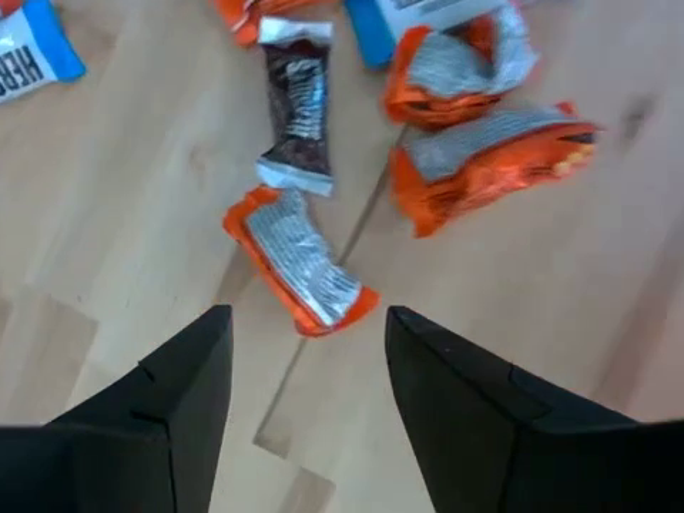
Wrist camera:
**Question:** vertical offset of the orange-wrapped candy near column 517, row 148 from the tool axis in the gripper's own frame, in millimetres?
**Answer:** Up 33 millimetres.

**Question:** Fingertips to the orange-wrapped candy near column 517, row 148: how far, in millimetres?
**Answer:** Roughly 114 millimetres.

